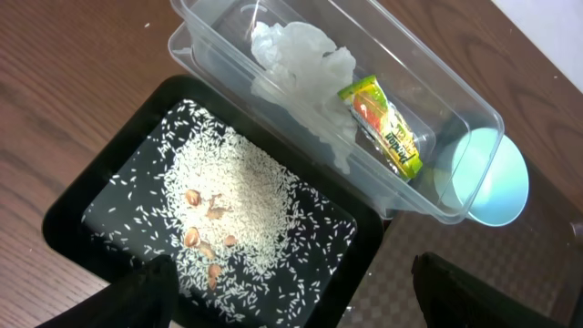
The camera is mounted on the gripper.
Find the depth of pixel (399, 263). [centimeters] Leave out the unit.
35.9
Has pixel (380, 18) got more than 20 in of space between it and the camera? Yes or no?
No
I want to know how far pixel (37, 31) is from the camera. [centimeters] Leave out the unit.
28.9
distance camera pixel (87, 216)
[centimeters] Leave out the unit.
27.5
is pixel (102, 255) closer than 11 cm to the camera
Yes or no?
No
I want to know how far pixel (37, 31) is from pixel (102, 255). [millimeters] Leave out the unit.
229
